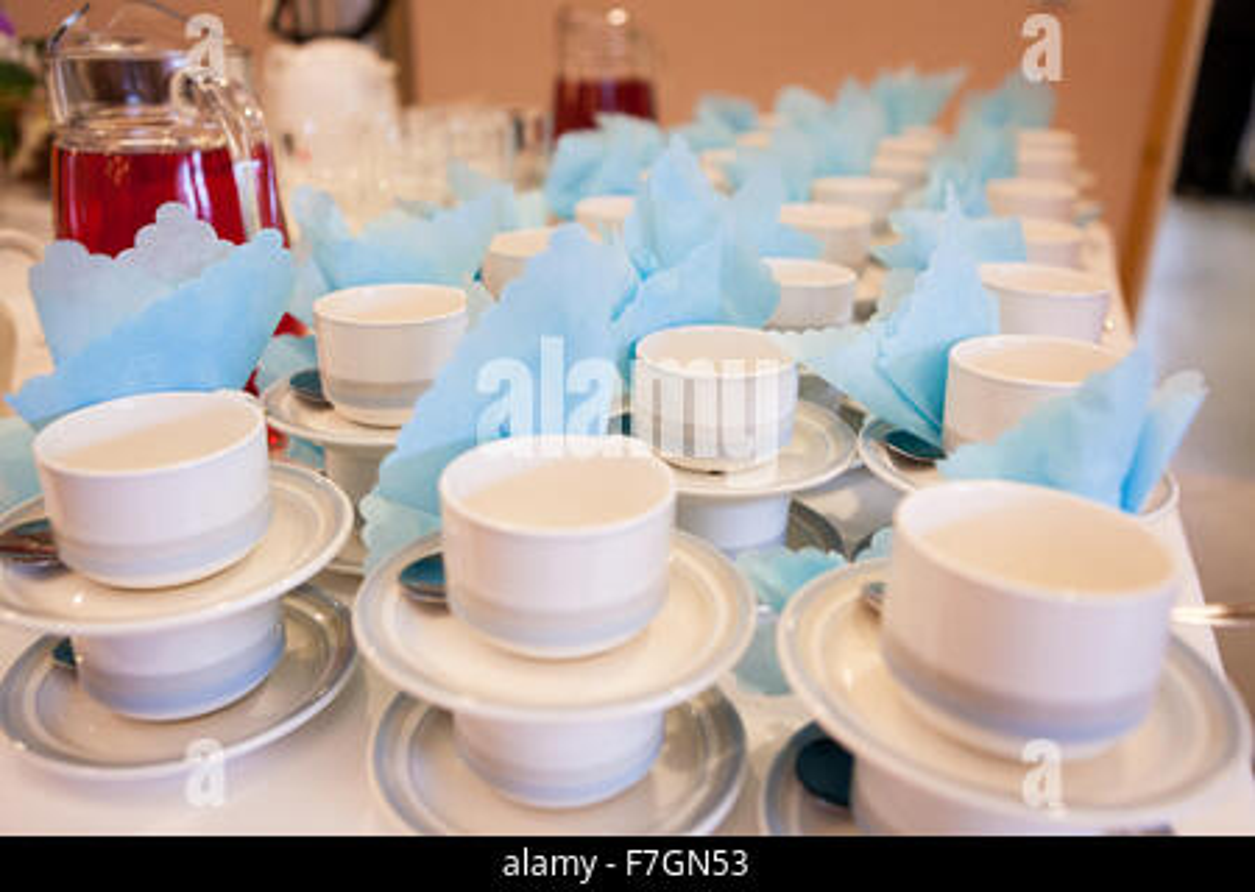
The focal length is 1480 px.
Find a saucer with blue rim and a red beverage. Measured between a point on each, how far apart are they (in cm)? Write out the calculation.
Saucer with blue rim: at (631, 812), depth ≈ 54.5 cm
Red beverage: at (149, 185), depth ≈ 83.2 cm
Gap across the image ≈ 39.0 cm
Depth gap = 83.2 - 54.5 = 28.7 cm
Distance = √(gap across the image² + depth gap²) = √(39.0² + 28.7²) = 48.4 cm
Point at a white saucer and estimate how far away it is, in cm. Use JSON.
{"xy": [561, 684], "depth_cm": 52.5}
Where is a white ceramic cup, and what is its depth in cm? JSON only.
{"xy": [1024, 614], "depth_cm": 46.4}
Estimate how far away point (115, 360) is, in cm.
63.3
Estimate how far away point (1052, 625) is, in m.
0.46
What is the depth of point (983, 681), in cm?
47.9
